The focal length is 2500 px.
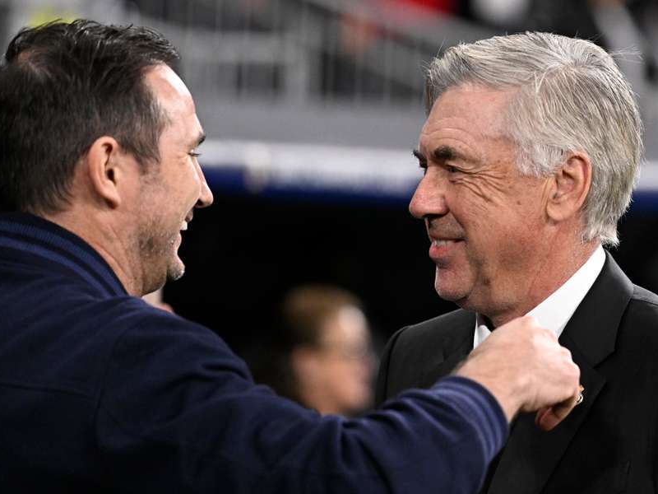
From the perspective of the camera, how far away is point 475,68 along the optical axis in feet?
18.2

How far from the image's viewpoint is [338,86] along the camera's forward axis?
17.1 m

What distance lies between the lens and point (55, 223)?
15.3ft

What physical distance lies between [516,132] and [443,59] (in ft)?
1.22

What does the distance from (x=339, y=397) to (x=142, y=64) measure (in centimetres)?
548

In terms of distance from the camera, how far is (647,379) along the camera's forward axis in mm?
4955

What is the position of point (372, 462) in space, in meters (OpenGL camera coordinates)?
(0.07, -0.35, -4.08)

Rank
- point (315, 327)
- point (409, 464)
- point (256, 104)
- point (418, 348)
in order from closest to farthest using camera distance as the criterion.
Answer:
point (409, 464), point (418, 348), point (315, 327), point (256, 104)

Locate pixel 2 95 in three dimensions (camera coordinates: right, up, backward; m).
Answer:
(-0.61, 0.28, -4.69)

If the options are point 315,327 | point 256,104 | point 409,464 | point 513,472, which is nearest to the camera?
point 409,464

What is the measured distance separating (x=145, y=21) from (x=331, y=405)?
621 centimetres

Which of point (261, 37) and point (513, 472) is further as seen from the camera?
point (261, 37)

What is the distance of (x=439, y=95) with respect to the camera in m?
5.68

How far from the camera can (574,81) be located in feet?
17.7

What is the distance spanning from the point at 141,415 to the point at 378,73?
1317 centimetres

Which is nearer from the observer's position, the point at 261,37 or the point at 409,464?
the point at 409,464

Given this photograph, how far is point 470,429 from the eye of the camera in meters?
4.15

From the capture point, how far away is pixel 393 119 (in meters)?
15.6

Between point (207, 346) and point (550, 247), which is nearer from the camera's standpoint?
point (207, 346)

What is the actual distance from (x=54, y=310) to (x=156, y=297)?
11.2ft

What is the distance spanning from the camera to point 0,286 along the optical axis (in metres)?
4.55

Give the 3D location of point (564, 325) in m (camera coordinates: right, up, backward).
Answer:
(0.51, -0.17, -5.44)

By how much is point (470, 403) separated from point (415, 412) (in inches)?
4.2
